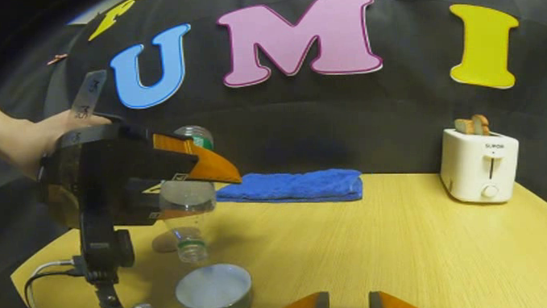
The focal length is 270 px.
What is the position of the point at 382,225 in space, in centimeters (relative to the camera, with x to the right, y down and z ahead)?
(18.4, 13.7, 39.4)

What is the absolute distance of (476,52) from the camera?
430 mm

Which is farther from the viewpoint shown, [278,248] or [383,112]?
[383,112]

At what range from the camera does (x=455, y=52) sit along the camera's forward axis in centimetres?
45.5

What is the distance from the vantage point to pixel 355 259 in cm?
31.1

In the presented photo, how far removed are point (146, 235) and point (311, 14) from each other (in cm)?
67.6

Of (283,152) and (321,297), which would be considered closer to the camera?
(321,297)

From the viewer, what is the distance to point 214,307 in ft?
0.717

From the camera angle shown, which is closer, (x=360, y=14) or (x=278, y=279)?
(x=278, y=279)

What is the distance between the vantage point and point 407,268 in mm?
261

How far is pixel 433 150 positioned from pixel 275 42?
51.8 cm

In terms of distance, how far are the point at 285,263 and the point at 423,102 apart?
52.0cm

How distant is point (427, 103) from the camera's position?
54.0cm

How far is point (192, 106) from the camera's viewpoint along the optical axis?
0.735 meters

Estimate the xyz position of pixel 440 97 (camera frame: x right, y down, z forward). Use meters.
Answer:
(0.386, -0.179, 0.521)

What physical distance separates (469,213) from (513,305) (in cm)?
27.3

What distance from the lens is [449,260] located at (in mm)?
250
